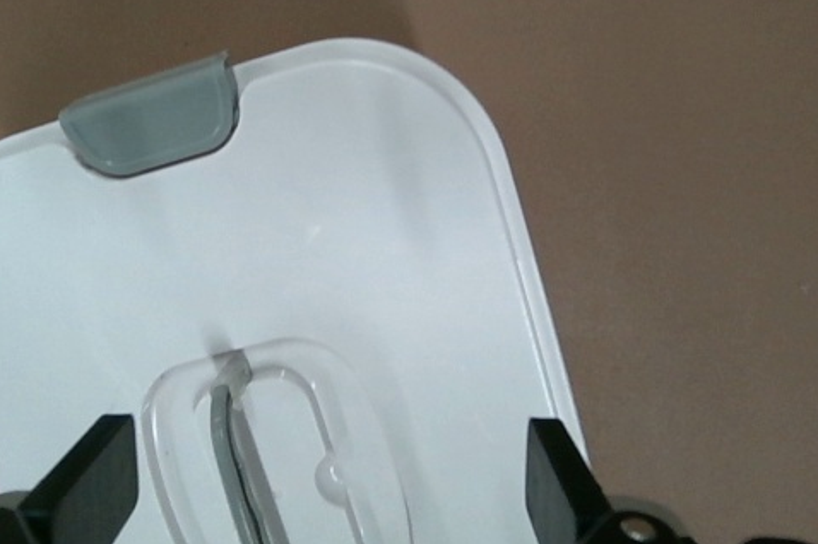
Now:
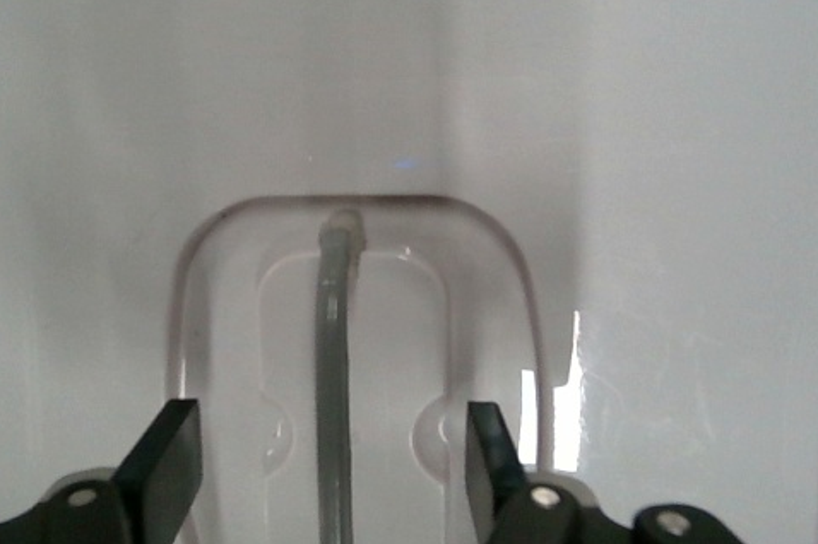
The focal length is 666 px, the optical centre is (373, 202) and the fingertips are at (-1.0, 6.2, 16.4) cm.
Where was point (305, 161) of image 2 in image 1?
[199, 337]
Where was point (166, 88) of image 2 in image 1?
[101, 311]
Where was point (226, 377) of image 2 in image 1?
[191, 473]
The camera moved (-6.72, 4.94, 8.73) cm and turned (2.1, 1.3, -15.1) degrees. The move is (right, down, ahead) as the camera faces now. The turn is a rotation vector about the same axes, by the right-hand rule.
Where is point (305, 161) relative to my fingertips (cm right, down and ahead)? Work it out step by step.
In image 1: (199, 337)
Lens distortion: small
Corrected for the turn = (199, 337) rotated by (-2.1, -1.3, 15.1) degrees = (149, 310)
Parallax in x = 149 - 305 = -156 px
Pixels from centre = 149 - 373 = -224 px
Depth = (focal length * move right - pixels from centre * move ahead) / parallax = (666 * (-6.72) - (-224) * 8.73) / (-156) = (-4475.52 - (-1955.52)) / (-156) = -2520 / (-156) = 16.2 cm
Right of the camera = (x - centre x) * depth / focal length = (305 - 373) * 16.2 / 666 = -1.7 cm
Down from the camera = (y - centre y) * depth / focal length = (161 - 202) * 16.2 / 666 = -1.0 cm
Offset = (right, down, depth) - fingertips = (-1.7, -1.0, 16.2) - (-1.0, 6.2, 16.4) = (-0.7, -7.2, -0.2) cm
Is that point where the fingertips would close? no
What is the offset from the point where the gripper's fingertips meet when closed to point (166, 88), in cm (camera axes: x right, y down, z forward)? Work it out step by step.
In image 1: (101, 311)
Lens distortion: small
Corrected for the turn = (101, 311) rotated by (-2.1, -1.3, 15.1) degrees = (59, 259)
Parallax in y = 259 - 88 = 171 px
Pixels from centre = 259 - 202 = 57 px
Depth = (focal length * move down - pixels from centre * move ahead) / parallax = (666 * 4.94 - 57 * 8.73) / 171 = (3290.04 - 497.61) / 171 = 2792.43 / 171 = 16.3 cm
Right of the camera = (x - centre x) * depth / focal length = (166 - 373) * 16.3 / 666 = -5.1 cm
Down from the camera = (y - centre y) * depth / focal length = (88 - 202) * 16.3 / 666 = -2.8 cm
Offset = (right, down, depth) - fingertips = (-5.1, -2.8, 16.3) - (-1.0, 6.2, 16.4) = (-4.1, -9.0, -0.1) cm
Is that point where the fingertips would close? no
